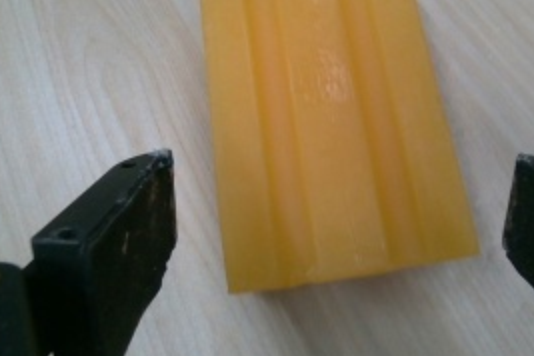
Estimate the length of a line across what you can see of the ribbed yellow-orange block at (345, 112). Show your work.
Actual span ≈ 7.2 cm
Edges: (212, 132), (441, 98)
Span in pixels = √((441 − 212)² + (132 − 98)²) = 232 px
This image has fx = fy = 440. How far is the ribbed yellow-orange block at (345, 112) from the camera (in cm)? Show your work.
Distance = focal length × actual span / span in pixels = 440 × 7.2 / 232 = 13.7 cm
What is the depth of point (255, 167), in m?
0.13
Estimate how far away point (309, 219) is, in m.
0.12
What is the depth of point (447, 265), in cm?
14.9
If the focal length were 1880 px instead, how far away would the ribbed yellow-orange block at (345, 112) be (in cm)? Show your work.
Distance = focal length × actual span / span in pixels = 1880 × 7.2 / 232 = 58.3 cm
